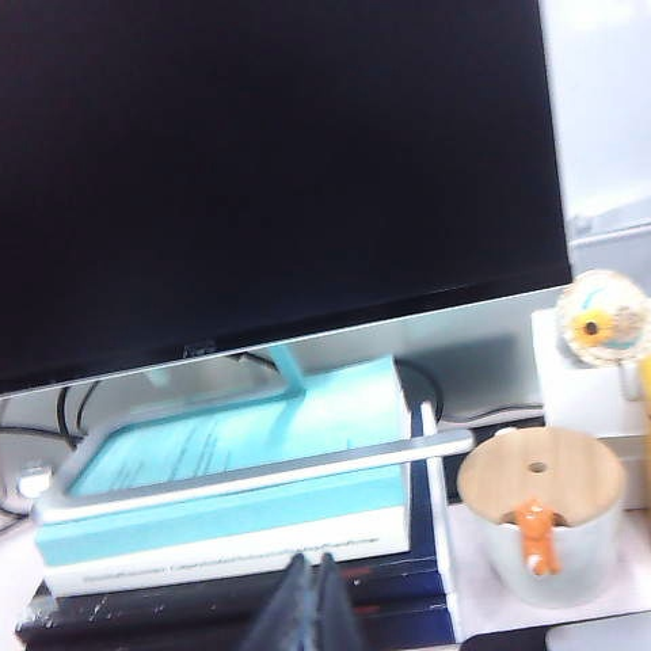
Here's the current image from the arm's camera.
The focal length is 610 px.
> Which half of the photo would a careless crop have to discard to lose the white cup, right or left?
right
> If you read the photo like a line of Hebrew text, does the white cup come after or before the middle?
before
